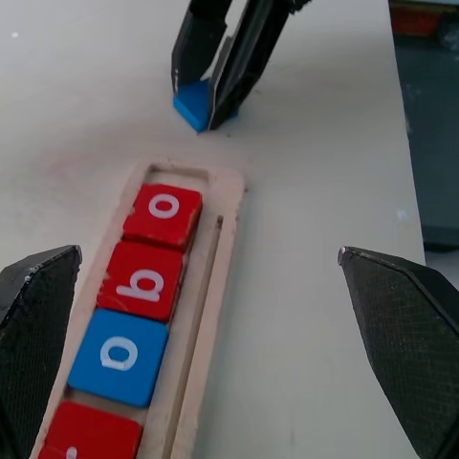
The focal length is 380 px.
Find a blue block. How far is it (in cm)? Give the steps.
Location: (118, 359)
Opposite edges: (107, 397), (129, 316)
Span in the image = sqrt((129 - 107)^2 + (397 - 316)^2) = 84 px
Actual span ≈ 3.0 cm
Depth = focal length * actual span / span in the image = 380 * 3.0 / 84 = 13.6 cm
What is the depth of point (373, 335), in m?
0.084
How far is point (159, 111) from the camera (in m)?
0.231
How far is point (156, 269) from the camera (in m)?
0.160
